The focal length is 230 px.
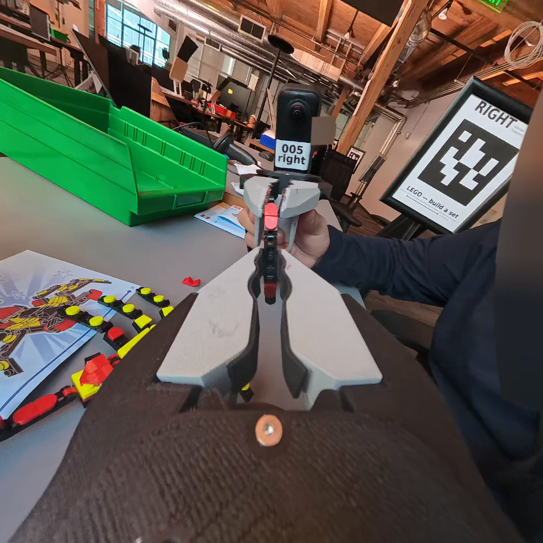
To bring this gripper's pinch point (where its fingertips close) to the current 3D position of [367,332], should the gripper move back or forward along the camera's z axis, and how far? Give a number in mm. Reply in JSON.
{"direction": "back", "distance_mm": 74}

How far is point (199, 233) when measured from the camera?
361 mm

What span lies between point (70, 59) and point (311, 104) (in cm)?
610.8

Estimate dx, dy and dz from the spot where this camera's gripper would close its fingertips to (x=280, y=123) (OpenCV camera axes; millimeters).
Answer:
(10, -142, 90)

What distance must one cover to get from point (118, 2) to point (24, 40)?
5.931 m

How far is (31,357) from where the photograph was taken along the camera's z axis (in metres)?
0.138

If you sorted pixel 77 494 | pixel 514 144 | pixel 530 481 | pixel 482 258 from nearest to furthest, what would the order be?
pixel 77 494 < pixel 530 481 < pixel 482 258 < pixel 514 144

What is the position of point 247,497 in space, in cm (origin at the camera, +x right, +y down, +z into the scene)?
(-0.4, 4.1, 4.1)

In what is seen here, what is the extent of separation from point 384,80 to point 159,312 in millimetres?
4027

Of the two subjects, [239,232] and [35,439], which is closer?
[35,439]

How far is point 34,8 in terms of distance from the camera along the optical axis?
2.898 m

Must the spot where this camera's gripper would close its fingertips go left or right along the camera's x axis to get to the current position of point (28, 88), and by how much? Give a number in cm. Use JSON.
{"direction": "left", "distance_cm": 36.8}

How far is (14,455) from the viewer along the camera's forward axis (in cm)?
10.9

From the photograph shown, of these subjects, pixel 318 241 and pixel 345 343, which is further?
pixel 318 241

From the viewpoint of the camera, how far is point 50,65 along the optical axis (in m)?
3.808

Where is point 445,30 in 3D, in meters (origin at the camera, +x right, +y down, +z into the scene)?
(2.818, -3.909, 3.694)

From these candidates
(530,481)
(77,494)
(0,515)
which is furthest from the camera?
(530,481)

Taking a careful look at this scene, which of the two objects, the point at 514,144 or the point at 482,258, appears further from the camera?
the point at 514,144

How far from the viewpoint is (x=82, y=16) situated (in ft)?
14.434

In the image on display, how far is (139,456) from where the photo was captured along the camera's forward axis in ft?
0.150

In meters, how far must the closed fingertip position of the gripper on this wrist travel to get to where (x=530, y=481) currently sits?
0.287

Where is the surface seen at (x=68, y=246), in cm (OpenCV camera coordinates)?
(-20.7, -2.6, 23.3)

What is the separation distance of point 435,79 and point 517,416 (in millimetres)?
6649

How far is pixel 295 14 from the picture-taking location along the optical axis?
4.945m

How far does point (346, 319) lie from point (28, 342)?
0.637ft

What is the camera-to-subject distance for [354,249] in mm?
369

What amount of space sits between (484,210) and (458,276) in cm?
41.4
